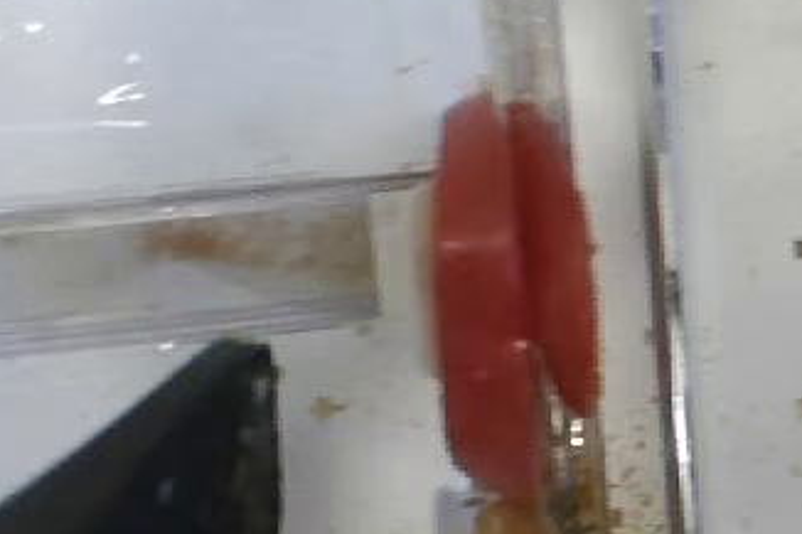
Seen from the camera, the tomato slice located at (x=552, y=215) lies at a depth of 216 millimeters.
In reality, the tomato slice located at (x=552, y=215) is 13 millimeters wide.
